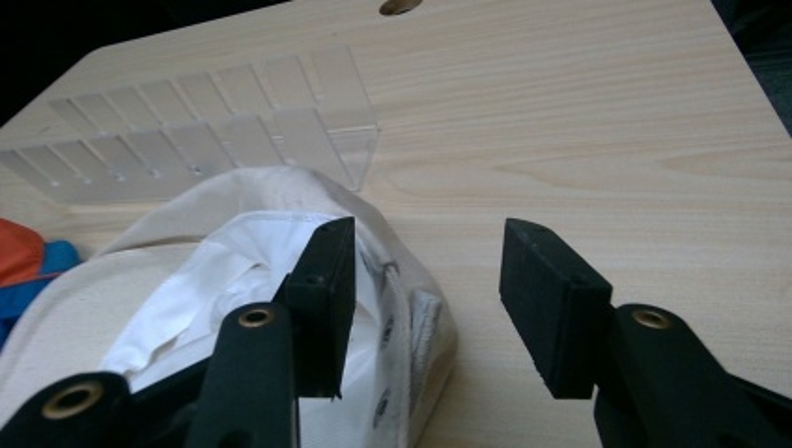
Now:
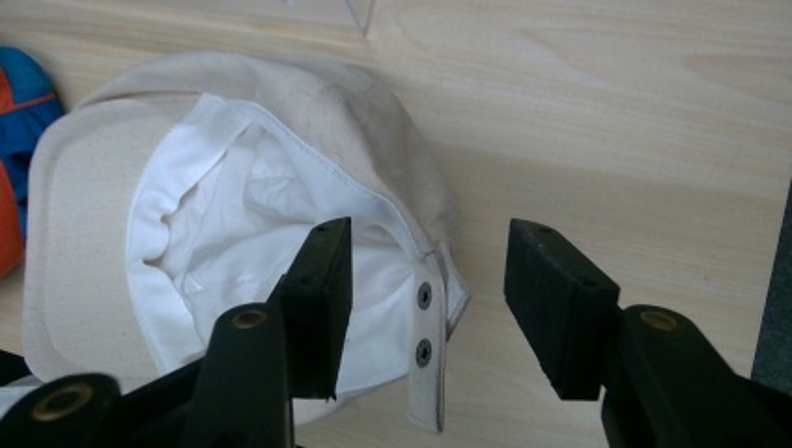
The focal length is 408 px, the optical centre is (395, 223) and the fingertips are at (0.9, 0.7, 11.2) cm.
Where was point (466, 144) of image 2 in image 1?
[459, 264]
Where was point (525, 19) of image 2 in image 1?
[500, 159]
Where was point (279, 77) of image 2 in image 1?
[255, 169]
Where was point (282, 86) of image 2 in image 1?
[260, 174]
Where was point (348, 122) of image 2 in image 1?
[313, 182]
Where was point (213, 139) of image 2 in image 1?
[203, 288]
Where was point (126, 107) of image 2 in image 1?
[129, 257]
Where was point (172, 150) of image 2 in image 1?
[161, 301]
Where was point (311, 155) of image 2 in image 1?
[287, 220]
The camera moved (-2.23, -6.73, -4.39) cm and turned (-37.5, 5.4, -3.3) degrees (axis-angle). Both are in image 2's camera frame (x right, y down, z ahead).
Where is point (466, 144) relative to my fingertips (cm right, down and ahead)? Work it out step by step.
Same point in image 1: (459, 264)
Lens distortion: small
Corrected for the turn = (459, 264) rotated by (37.5, -5.4, 3.3) degrees = (432, -25)
Shift in y = -25 - 144 = -169 px
Pixels from centre = -25 - 223 = -248 px
Depth = (focal length * move down - pixels from centre * move ahead) / shift = (408 * (-6.73) - (-248) * (-4.39)) / (-169) = (-2745.84 - 1088.72) / (-169) = -3834.56 / (-169) = 22.7 cm
Right of the camera = (x - centre x) * depth / focal length = (466 - 395) * 22.7 / 408 = 4.0 cm
Down from the camera = (y - centre y) * depth / focal length = (144 - 223) * 22.7 / 408 = -4.4 cm
From the fingertips = (right, down, depth) - fingertips = (4.0, -4.4, 22.7) - (0.9, 0.7, 11.2) = (3.1, -5.1, 11.5) cm
Between the fingers? no
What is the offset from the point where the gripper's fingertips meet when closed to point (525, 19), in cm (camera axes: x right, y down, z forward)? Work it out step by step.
Same point in image 1: (500, 159)
Lens distortion: small
Corrected for the turn = (500, 159) rotated by (37.5, -5.4, 3.3) degrees = (508, -189)
Shift in y = -189 - 19 = -208 px
Pixels from centre = -189 - 223 = -412 px
Depth = (focal length * move down - pixels from centre * move ahead) / shift = (408 * (-6.73) - (-412) * (-4.39)) / (-208) = (-2745.84 - 1808.68) / (-208) = -4554.52 / (-208) = 21.9 cm
Right of the camera ≈ 7.1 cm
Down from the camera ≈ -11.1 cm
From the fingertips = (right, down, depth) - fingertips = (7.1, -11.1, 21.9) - (0.9, 0.7, 11.2) = (6.2, -11.8, 10.7) cm
Between the fingers? no
